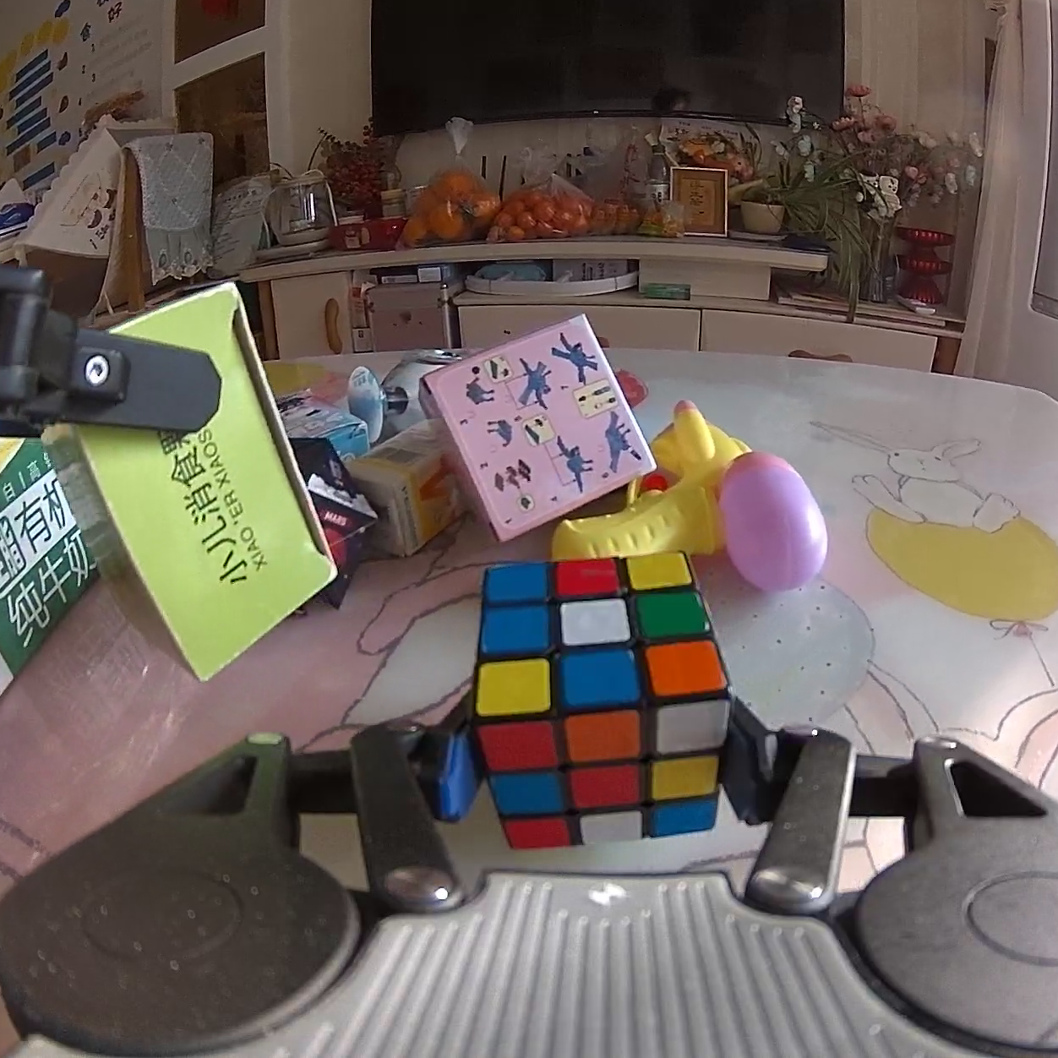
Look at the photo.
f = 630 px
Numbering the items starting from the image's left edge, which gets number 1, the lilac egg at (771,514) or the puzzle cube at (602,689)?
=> The puzzle cube
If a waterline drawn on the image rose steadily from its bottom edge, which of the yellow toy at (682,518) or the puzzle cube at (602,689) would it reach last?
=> The yellow toy
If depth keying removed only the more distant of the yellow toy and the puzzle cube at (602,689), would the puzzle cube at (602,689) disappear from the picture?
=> No
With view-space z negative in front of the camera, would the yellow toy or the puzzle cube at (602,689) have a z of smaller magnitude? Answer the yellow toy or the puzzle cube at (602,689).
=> The puzzle cube
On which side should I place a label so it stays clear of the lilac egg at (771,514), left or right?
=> Left
